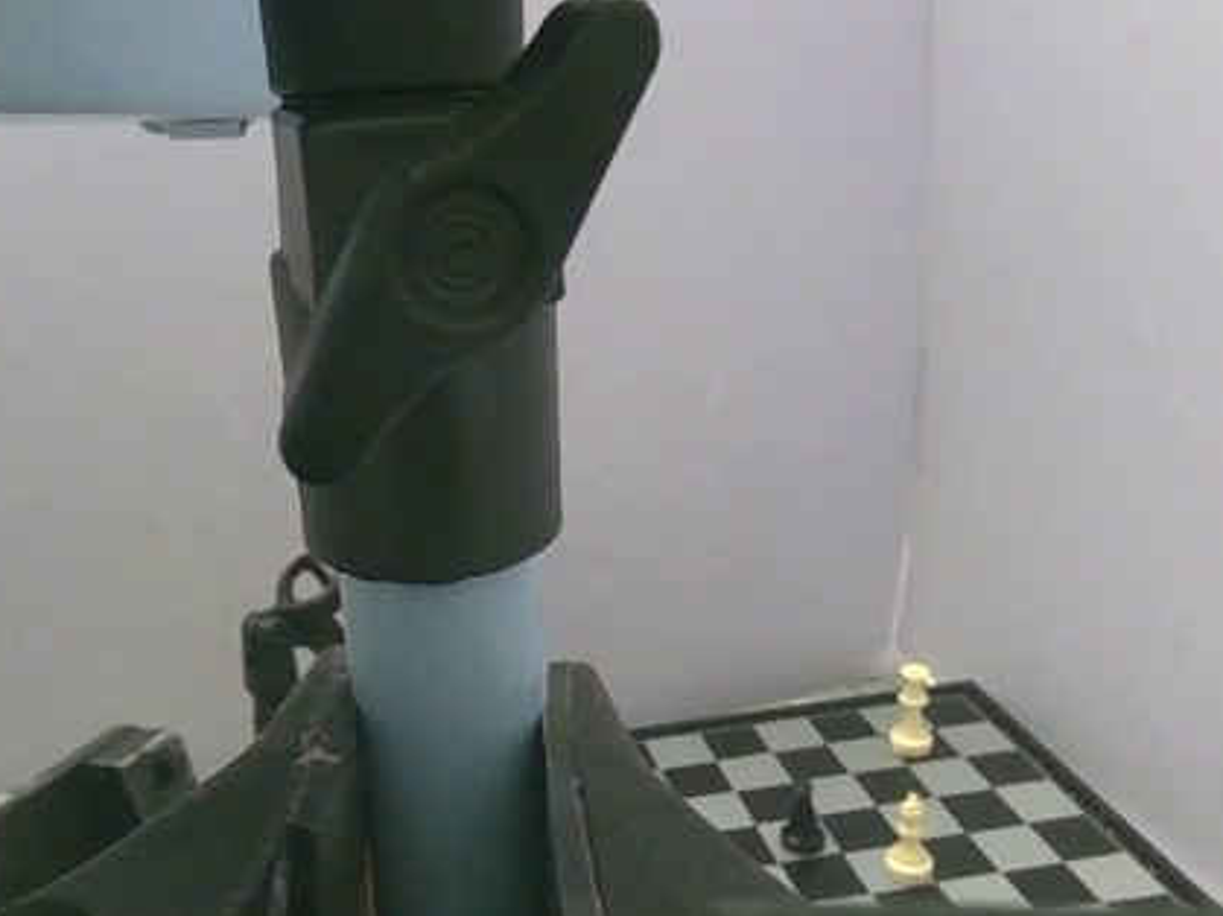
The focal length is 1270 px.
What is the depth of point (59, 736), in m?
0.77
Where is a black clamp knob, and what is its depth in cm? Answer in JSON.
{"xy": [448, 269], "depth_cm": 9.3}
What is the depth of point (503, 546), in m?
0.11
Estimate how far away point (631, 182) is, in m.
0.77
